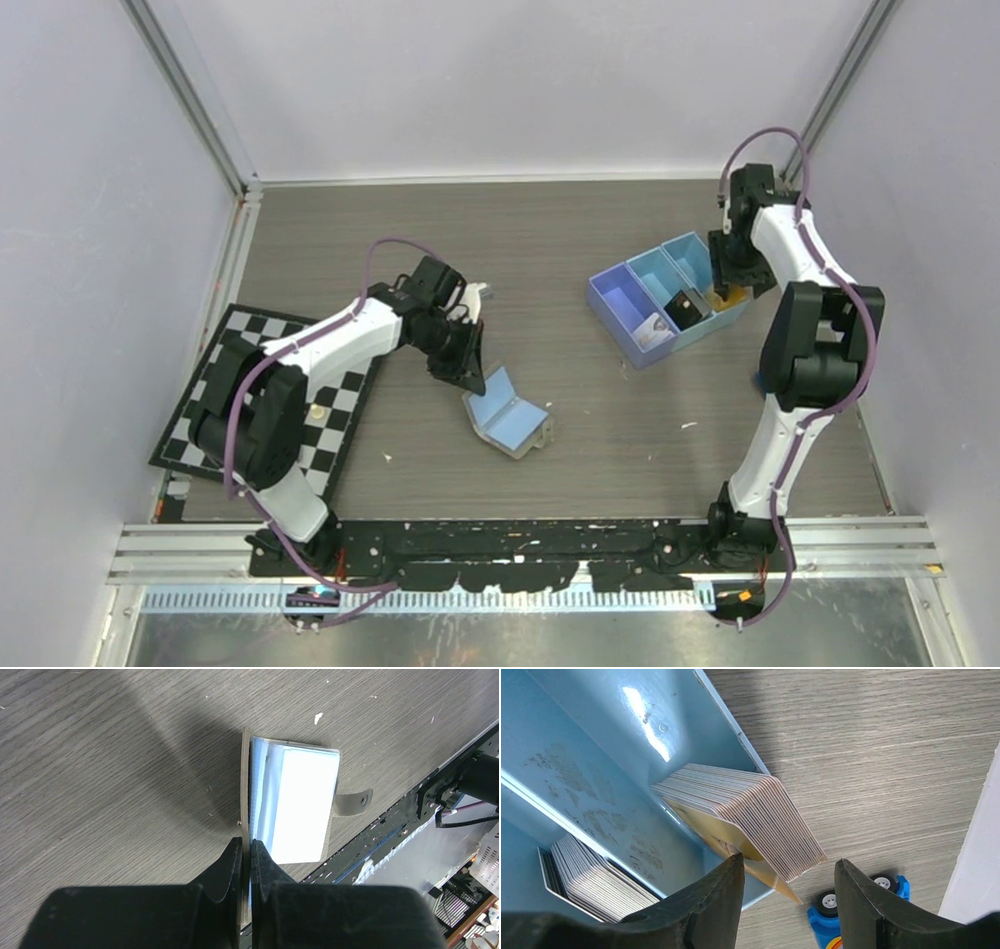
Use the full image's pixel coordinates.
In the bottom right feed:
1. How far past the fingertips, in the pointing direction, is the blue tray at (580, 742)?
approx. 3.5 cm
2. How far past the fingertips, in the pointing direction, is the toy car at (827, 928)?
approx. 1.7 cm
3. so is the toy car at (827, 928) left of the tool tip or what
no
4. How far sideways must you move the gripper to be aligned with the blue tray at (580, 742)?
9.5 cm to the left
